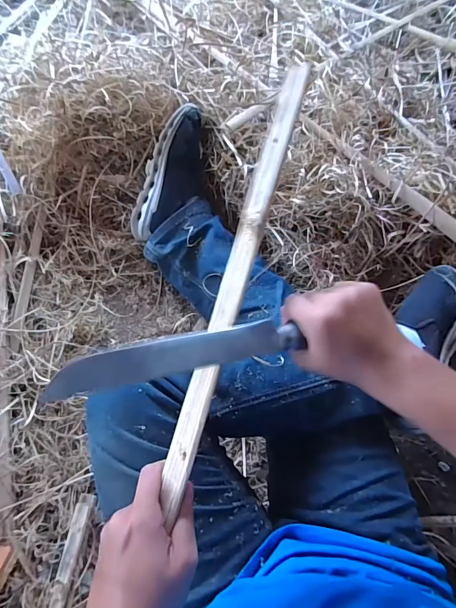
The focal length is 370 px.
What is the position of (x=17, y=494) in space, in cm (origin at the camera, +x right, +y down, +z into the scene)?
(-35.5, 32.1, 62.5)

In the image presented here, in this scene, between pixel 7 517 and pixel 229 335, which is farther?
pixel 7 517

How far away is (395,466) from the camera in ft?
1.629

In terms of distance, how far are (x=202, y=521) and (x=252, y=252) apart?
0.998 ft

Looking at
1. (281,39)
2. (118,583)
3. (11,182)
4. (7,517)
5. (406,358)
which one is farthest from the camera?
(281,39)

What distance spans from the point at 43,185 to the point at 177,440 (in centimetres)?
61.6

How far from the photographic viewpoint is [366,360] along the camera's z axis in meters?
0.311

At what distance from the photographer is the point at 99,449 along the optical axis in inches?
15.91

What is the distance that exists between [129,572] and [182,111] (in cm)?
67.0

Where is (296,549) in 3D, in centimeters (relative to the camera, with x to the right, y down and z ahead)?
(7.8, 27.9, 42.2)

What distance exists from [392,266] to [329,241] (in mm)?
136

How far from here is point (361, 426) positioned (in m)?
0.497

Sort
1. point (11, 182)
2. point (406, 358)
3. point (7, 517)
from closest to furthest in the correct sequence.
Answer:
point (406, 358) < point (7, 517) < point (11, 182)

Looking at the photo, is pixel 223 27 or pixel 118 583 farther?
pixel 223 27

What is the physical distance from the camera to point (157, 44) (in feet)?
2.506

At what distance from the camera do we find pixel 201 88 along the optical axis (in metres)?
0.706

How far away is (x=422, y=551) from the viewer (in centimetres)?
45.3

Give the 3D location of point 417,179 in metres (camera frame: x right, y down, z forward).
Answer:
(0.323, -0.213, 0.632)

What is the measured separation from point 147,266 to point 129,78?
349 millimetres

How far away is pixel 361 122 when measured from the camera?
0.685 meters

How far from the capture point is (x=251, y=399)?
450 mm

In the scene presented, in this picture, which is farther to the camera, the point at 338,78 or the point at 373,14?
the point at 373,14

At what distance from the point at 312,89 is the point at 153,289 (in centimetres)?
49.1
